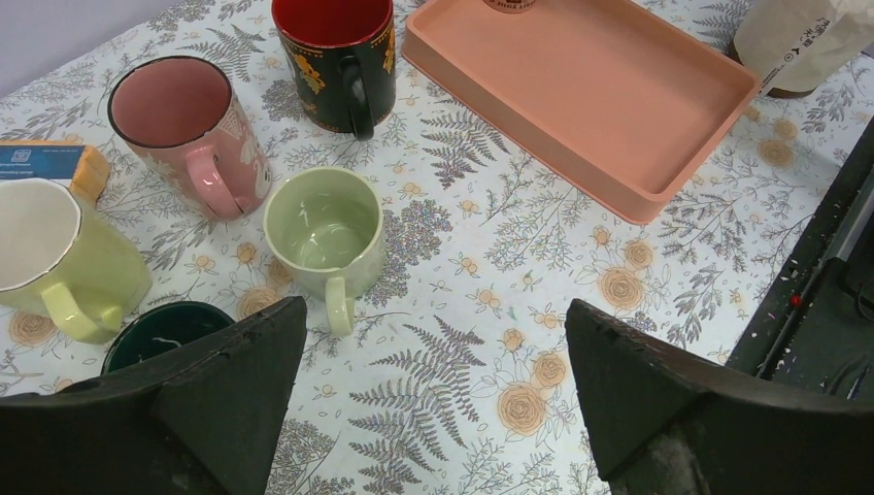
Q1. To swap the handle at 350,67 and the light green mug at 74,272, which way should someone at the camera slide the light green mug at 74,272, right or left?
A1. Right

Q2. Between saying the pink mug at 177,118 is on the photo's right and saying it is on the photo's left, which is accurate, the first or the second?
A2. The second

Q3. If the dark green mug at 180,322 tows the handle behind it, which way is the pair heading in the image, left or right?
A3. Left

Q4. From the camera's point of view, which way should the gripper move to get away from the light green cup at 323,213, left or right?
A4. Right

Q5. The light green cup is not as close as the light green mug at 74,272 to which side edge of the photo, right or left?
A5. Left

